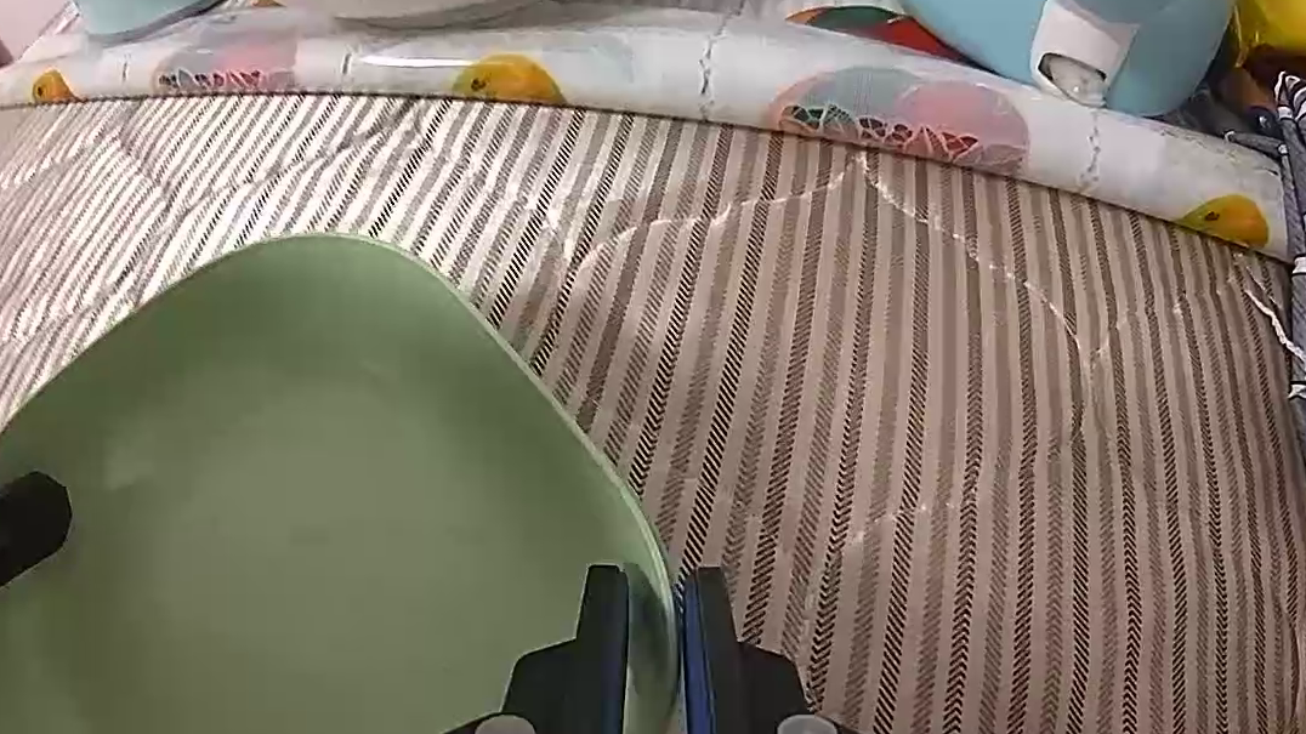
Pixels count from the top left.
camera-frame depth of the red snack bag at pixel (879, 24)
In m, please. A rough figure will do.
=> 0.26 meters
